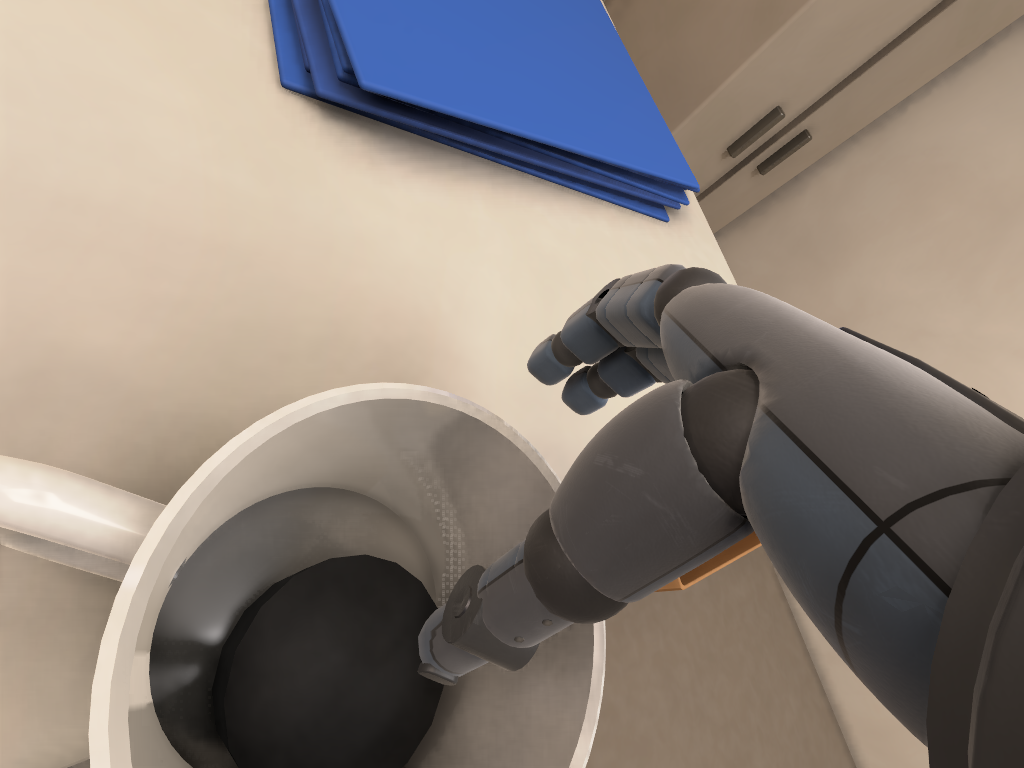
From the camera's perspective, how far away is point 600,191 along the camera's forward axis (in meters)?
0.399

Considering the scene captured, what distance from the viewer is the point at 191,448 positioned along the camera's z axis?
0.157 meters

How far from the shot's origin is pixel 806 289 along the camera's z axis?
1.572m

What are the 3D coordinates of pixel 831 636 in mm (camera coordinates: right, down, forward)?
(36, 29, 52)

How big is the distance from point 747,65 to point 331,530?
51.73 inches

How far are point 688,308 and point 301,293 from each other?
6.75 inches

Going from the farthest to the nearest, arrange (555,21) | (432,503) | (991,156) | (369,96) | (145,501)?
1. (991,156)
2. (555,21)
3. (369,96)
4. (432,503)
5. (145,501)

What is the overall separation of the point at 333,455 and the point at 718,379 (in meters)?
0.111

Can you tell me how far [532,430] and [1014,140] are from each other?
1.730m

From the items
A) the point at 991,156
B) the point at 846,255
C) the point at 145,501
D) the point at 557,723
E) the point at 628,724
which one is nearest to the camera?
the point at 145,501

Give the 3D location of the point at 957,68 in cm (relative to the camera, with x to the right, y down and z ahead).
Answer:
(123.4, -87.4, 126.9)

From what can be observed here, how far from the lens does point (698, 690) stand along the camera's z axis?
1.239 metres

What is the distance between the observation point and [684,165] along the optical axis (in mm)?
462

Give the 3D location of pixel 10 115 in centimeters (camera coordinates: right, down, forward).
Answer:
(-18.1, -9.7, 16.5)

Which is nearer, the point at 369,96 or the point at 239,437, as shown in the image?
the point at 239,437

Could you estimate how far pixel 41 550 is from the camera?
10.7 cm

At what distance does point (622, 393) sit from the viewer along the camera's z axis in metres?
0.168

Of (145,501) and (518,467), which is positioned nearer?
(145,501)

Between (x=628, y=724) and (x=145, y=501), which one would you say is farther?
(x=628, y=724)

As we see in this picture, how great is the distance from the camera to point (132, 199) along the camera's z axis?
0.583ft

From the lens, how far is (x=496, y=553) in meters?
0.149

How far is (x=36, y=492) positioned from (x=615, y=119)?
0.448 meters

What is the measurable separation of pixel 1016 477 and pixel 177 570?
164 mm
